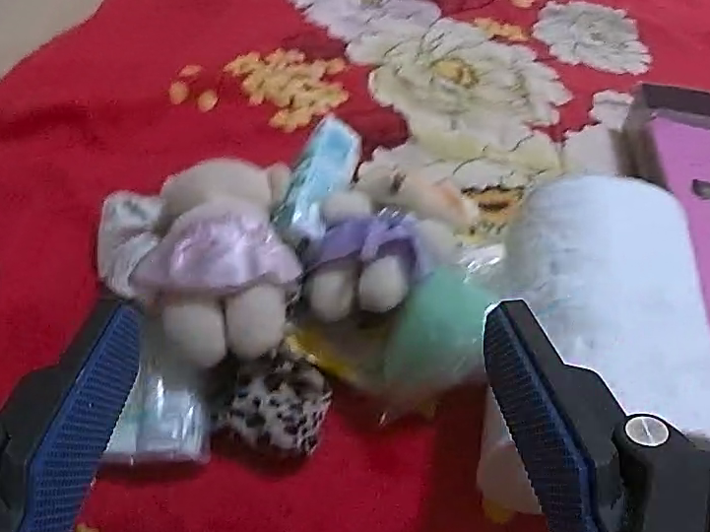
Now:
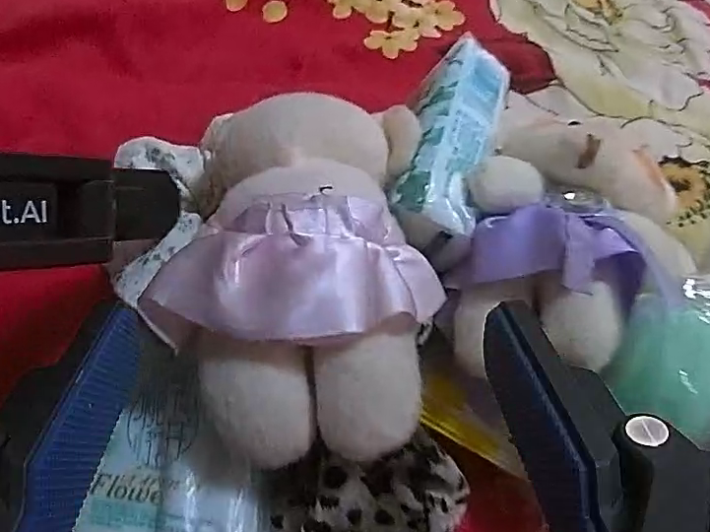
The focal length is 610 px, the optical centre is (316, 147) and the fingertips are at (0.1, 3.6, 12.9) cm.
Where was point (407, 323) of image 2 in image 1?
[274, 280]
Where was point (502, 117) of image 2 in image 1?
[355, 166]
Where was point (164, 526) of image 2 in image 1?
[145, 418]
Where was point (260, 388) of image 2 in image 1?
[195, 320]
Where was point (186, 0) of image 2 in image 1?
[141, 95]
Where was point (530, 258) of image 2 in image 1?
[348, 246]
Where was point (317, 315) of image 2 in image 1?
[223, 275]
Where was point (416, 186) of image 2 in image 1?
[287, 211]
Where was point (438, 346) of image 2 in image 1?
[303, 303]
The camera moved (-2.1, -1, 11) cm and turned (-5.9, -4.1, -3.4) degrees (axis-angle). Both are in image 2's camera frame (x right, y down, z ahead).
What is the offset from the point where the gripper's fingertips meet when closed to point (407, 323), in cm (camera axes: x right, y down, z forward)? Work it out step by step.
Same point in image 1: (274, 280)
Lens distortion: small
With the camera's turn undone = (274, 280) rotated by (5.9, 4.1, 3.4) degrees = (312, 214)
Shift in y = 214 - 323 = -109 px
Pixels from centre = 214 - 147 = 67 px
Depth = (focal length * move down - pixels from centre * move ahead) / shift = (610 * (-1) - 67 * 11) / (-109) = (-610 - 737) / (-109) = -1347 / (-109) = 12.4 cm
Right of the camera = (x - centre x) * depth / focal length = (407 - 316) * 12.4 / 610 = 1.8 cm
Down from the camera = (y - centre y) * depth / focal length = (323 - 147) * 12.4 / 610 = 3.6 cm
Offset = (right, down, depth) - fingertips = (1.8, 3.6, 12.4) - (0.1, 3.6, 12.9) = (1.7, 0.0, -0.5) cm
Between the fingers? yes
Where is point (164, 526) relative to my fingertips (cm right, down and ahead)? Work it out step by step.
Same point in image 1: (145, 418)
Lens distortion: too large to triangulate
Depth: about 12.0 cm
Right of the camera: about -3.6 cm
Down from the camera: about 8.9 cm
Offset = (right, down, depth) - fingertips = (-3.6, 8.9, 12.0) - (0.1, 3.6, 12.9) = (-3.7, 5.3, -0.9) cm
Between the fingers? no
